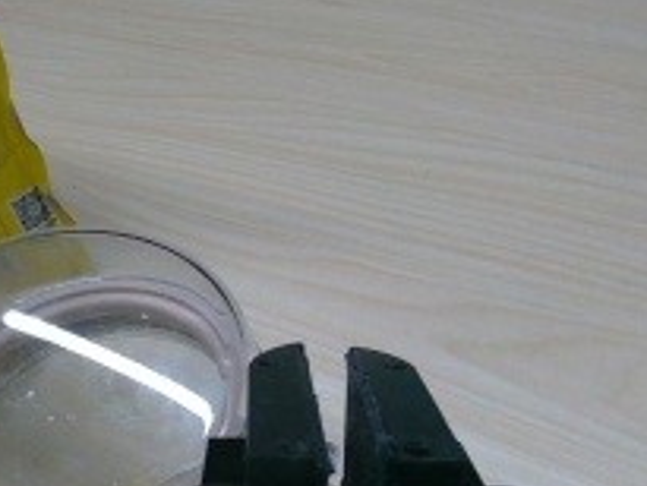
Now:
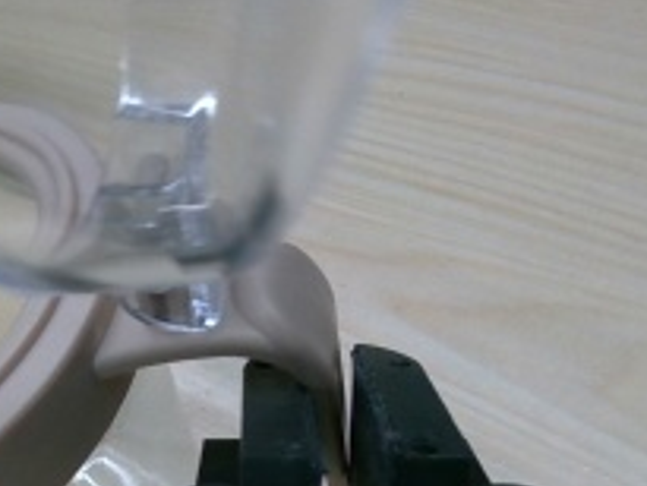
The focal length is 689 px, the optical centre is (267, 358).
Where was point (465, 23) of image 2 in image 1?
[471, 110]
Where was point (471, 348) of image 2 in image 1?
[510, 375]
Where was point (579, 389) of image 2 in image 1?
[594, 401]
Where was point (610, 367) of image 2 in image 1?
[616, 383]
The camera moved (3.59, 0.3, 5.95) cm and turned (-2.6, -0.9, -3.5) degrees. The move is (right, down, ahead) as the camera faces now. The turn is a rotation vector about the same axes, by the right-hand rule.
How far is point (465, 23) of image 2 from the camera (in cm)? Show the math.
In image 1: (471, 110)
Lens distortion: small
Corrected for the turn = (471, 110) rotated by (2.6, 0.9, 3.5) degrees = (503, 86)
Parallax in y = 86 - 23 = 63 px
Pixels from centre = 86 - 358 = -272 px
Depth = (focal length · move down - pixels from centre · move ahead) / parallax = (689 · 0.3 - (-272) · 5.95) / 63 = (206.7 - (-1618.4)) / 63 = 1825.1 / 63 = 29.0 cm
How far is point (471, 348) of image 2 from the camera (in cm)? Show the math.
In image 1: (510, 375)
Lens distortion: small
Corrected for the turn = (510, 375) rotated by (2.6, 0.9, 3.5) degrees = (522, 359)
Parallax in x = 522 - 471 = 51 px
Pixels from centre = 522 - 267 = 255 px
Depth = (focal length · move right - pixels from centre · move ahead) / parallax = (689 · 3.59 - 255 · 5.95) / 51 = (2473.51 - 1517.25) / 51 = 956.26 / 51 = 18.8 cm
